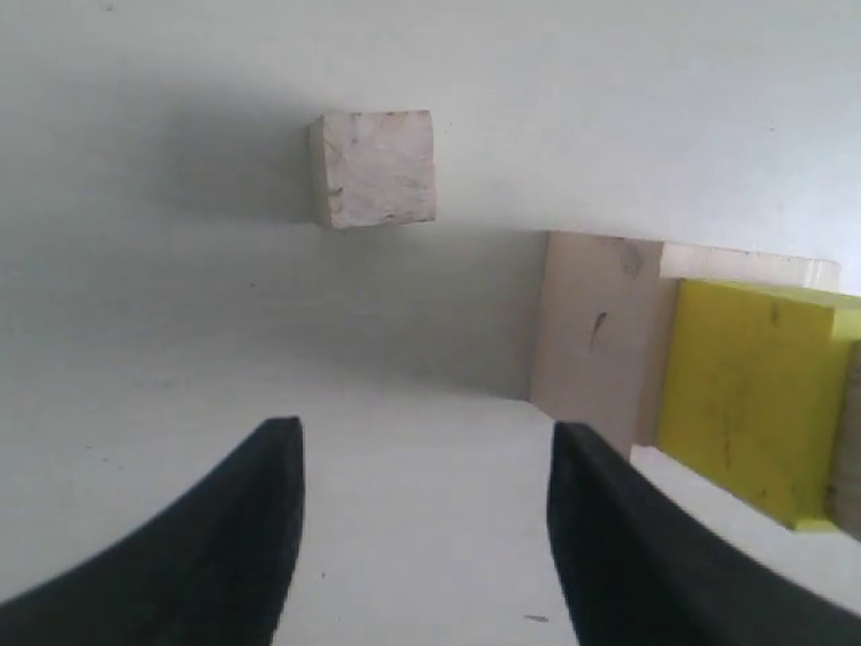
False or true: from the camera, it is false that the tiny pale wood cube seen at column 371, row 158 is left of the yellow cube seen at column 755, row 380? -> false
Which border of the image, right or left, is farther from the yellow cube seen at column 755, row 380? -> left
